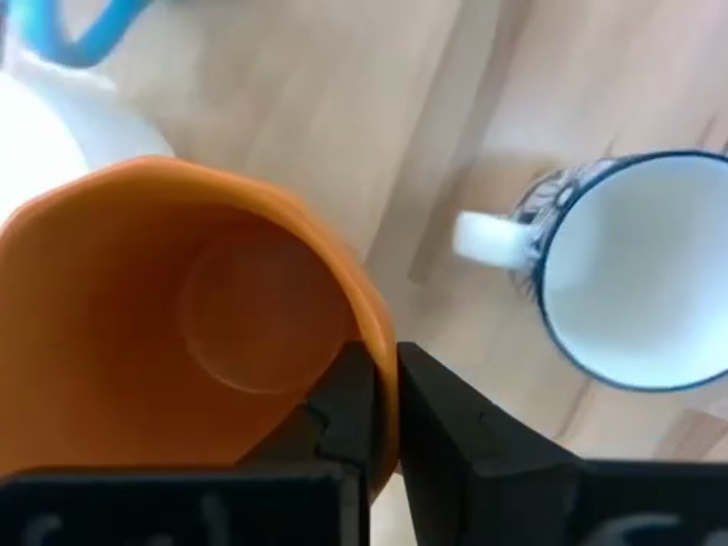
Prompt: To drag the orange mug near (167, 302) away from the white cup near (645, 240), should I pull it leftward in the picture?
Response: yes

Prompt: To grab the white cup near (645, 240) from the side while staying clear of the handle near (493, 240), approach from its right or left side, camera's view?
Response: right

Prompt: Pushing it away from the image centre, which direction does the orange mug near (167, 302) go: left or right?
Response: left

